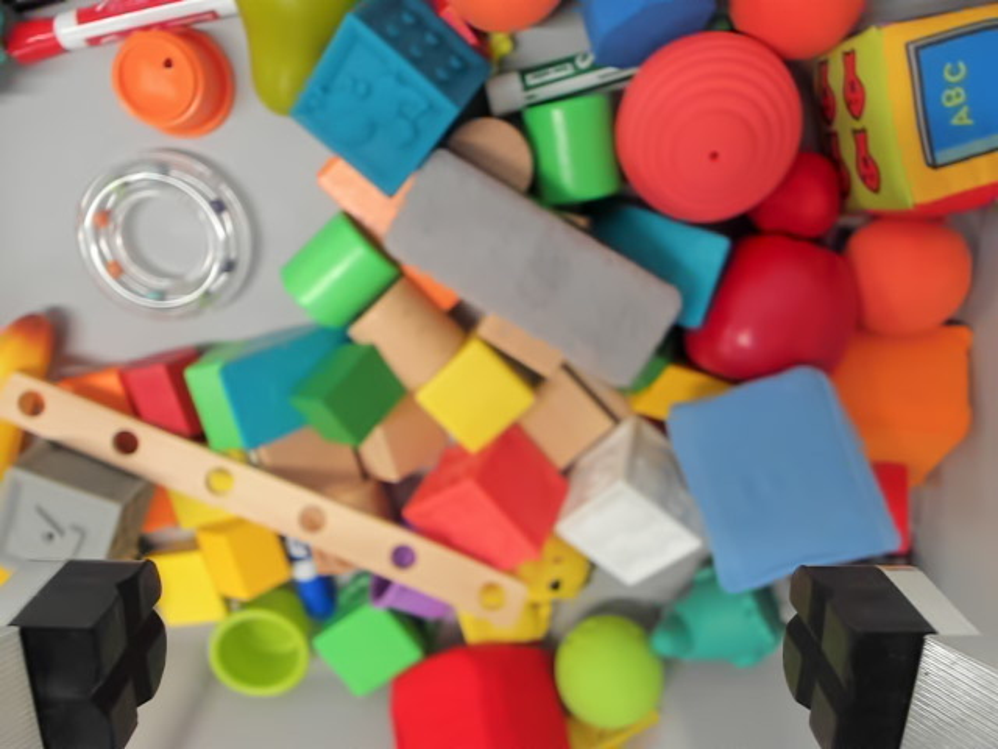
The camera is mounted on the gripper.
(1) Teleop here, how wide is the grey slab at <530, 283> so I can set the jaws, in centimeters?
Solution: 4.9 centimeters
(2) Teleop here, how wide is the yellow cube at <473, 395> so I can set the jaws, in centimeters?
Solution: 4.4 centimeters
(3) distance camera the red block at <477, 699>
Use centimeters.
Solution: 42.4 centimeters
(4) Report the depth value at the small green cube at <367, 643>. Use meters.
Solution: 0.453 meters
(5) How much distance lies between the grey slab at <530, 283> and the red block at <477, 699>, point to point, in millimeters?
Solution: 227 millimeters
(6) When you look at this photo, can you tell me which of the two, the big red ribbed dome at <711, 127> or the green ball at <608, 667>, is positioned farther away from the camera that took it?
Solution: the green ball
